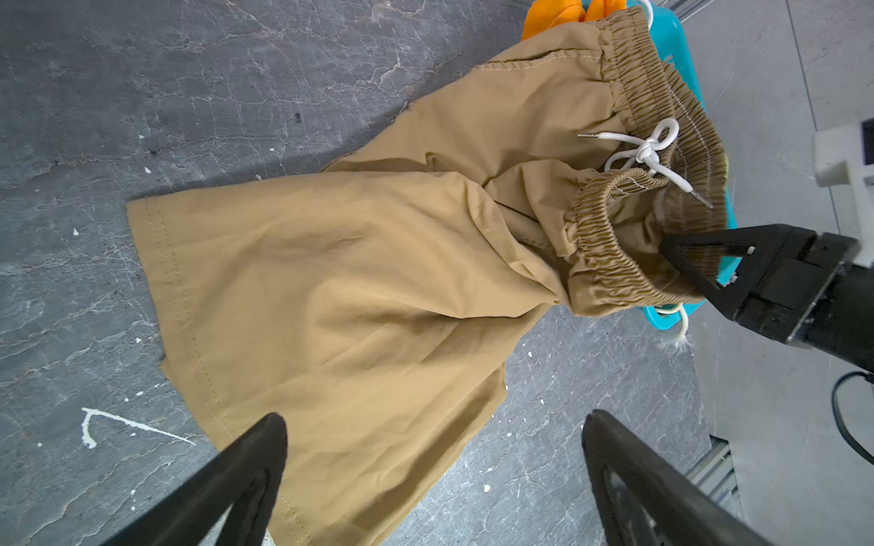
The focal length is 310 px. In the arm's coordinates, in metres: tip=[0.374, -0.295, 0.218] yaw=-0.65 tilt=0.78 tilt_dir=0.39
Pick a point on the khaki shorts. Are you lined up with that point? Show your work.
Khaki shorts: at (378, 284)
Going straight down, the gripper lands at: (335, 366)
Error right in the picture ≈ 0.030 m
Error up in the picture ≈ 0.063 m
Picture right, in the arm's axes = (cos(yaw), sin(yaw)) = (cos(-0.65), sin(-0.65)) = (0.796, -0.605)
Picture up, in the arm's axes = (-sin(yaw), cos(yaw)) = (0.605, 0.796)
Move = error right × picture right + error up × picture up = 0.030 × (0.796, -0.605) + 0.063 × (0.605, 0.796) = (0.062, 0.032) m
Goal = tip + move = (0.374, -0.295) + (0.062, 0.032) = (0.436, -0.263) m
Distance to move = √(0.062² + 0.032²) = 0.070 m
Lined up (within 0.02 m)? 0.070 ≥ 0.02, so no
